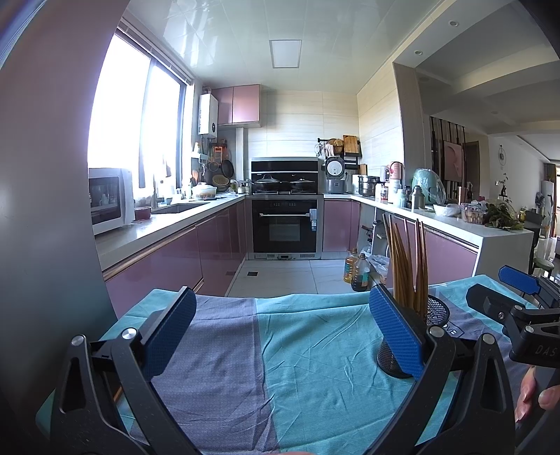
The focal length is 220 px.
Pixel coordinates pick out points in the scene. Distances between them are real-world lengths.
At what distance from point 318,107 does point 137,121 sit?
7.582ft

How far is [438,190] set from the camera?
1.42m

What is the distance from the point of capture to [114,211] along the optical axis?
2.149 feet

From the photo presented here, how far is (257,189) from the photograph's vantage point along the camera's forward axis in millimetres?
2626

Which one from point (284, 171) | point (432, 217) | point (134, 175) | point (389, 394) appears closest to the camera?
point (389, 394)

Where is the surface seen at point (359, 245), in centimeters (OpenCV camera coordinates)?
(82.8, 19.5, 219.1)

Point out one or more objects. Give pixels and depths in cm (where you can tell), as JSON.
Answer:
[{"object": "mesh cup", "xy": [433, 315]}, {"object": "teal cloth", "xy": [315, 349], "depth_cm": 28.7}]

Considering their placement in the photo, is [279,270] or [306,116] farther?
[306,116]

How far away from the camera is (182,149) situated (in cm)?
211.3

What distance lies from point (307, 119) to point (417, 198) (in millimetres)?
2004

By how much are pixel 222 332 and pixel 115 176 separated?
73.7 cm

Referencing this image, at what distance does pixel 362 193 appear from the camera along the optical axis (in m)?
2.17

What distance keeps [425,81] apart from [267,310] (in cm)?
292.4

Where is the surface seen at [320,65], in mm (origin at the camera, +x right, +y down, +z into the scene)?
(423, -1743, 1833)

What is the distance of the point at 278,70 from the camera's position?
1.98m

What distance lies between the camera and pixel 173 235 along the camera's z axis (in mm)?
836

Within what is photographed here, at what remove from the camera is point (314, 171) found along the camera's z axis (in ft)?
8.98

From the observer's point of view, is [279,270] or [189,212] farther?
[279,270]
